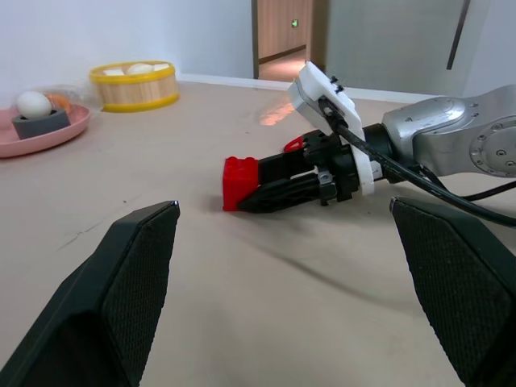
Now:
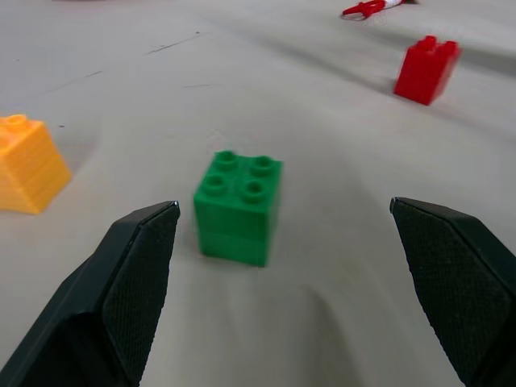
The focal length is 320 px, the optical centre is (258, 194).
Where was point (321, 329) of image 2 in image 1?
out of view
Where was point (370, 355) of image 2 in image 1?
out of view
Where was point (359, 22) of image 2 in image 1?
hidden
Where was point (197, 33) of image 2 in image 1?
[125, 200]
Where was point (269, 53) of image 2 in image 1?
[210, 227]
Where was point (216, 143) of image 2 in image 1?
out of view
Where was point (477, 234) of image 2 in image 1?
on the gripper
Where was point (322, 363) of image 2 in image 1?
out of view
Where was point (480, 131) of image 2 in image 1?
hidden
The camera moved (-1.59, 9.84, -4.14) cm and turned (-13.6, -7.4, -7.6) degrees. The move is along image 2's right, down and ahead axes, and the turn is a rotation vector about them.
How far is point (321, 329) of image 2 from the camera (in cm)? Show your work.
Match in image 1: out of view, so can't triangulate
Estimated depth ≈ 11.6 cm
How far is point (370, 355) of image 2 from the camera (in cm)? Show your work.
Match in image 1: out of view, so can't triangulate
Estimated depth ≈ 10.8 cm
